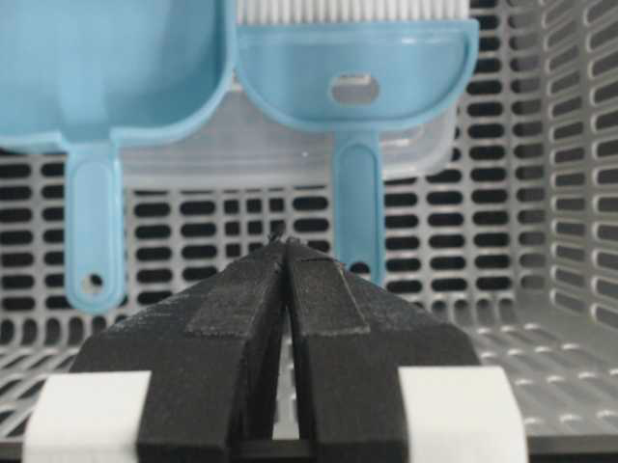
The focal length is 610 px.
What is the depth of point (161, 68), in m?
0.326
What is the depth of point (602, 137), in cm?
33.9
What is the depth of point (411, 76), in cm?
32.0
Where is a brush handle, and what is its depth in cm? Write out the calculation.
Position in the image: (358, 203)
Edge pixels: (333, 209), (383, 208)
Span in the image = sqrt((383 - 333)**2 + (209 - 208)**2) = 50 px
Actual span ~ 2.5 cm
Distance from the camera = focal length * actual span / span in the image = 610 * 2.5 / 50 = 30.5 cm
